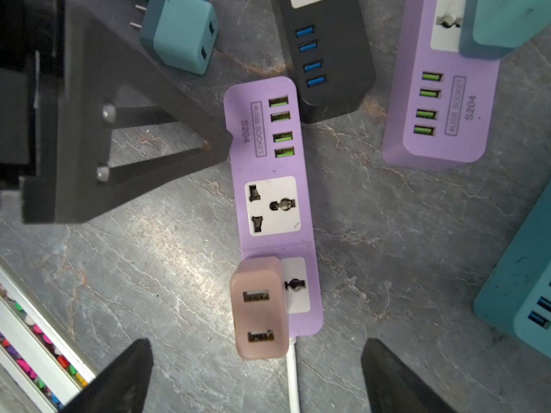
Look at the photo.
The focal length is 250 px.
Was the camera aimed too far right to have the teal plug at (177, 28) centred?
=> yes
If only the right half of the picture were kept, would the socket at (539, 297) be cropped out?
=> no
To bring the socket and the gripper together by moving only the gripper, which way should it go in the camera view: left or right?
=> right
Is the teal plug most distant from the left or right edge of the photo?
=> right
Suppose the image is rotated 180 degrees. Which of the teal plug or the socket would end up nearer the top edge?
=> the socket
